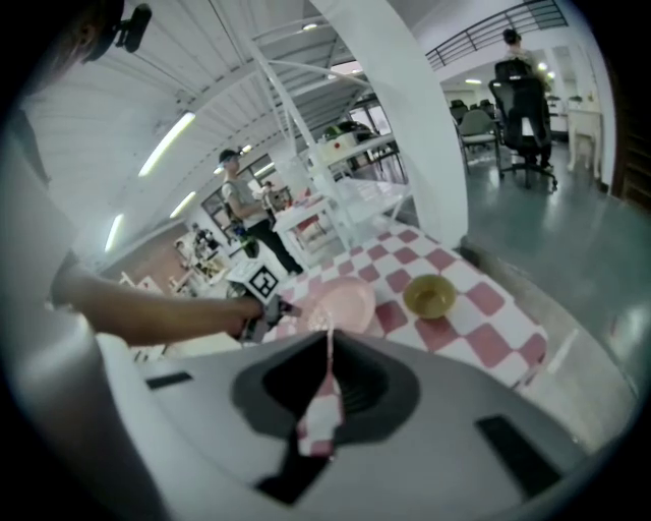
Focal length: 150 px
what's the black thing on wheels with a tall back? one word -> Chair
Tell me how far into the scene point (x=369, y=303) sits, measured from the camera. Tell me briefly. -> The depth at point (x=369, y=303) is 37.9 cm.
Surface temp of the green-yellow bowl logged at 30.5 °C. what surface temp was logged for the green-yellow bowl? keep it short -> 30.5 °C
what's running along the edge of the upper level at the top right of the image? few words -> a dark metal railing
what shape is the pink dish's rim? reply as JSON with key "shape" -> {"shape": "round"}
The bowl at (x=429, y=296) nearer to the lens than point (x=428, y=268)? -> yes
